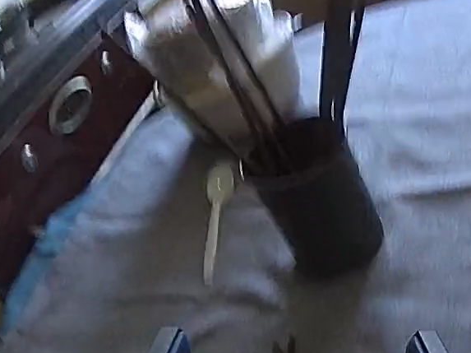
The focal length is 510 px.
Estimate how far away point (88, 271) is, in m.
0.53
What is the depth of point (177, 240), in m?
0.50
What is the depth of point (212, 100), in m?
0.52
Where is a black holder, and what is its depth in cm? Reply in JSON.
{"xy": [322, 209], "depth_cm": 34.0}
